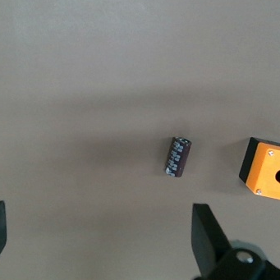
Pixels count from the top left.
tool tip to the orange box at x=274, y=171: 408 mm
